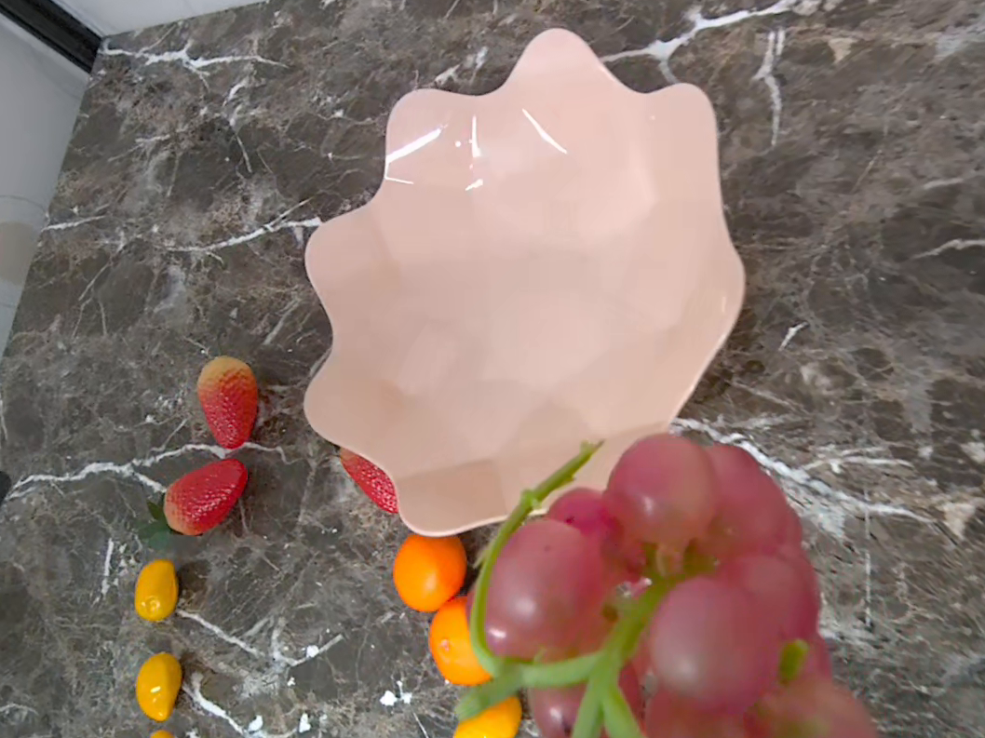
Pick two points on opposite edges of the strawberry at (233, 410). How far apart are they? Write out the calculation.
Real size ≈ 5.8 cm
Edges: (216, 358), (245, 442)
Size in the image = sqrt((245 - 216)^2 + (442 - 358)^2) = 89 px
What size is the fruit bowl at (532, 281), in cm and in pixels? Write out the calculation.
Real size ≈ 23.2 cm
Edges: (394, 484), (642, 93)
Size in the image = sqrt((642 - 394)^2 + (484 - 93)^2) = 463 px
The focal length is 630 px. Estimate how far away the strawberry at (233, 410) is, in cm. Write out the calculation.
Depth = focal length * real size / size in the image = 630 * 5.8 / 89 = 41.1 cm
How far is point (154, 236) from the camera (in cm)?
53.7
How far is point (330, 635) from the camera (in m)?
0.39
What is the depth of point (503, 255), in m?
0.39
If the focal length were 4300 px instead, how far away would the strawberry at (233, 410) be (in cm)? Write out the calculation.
Depth = focal length * real size / size in the image = 4300 * 5.8 / 89 = 280.2 cm
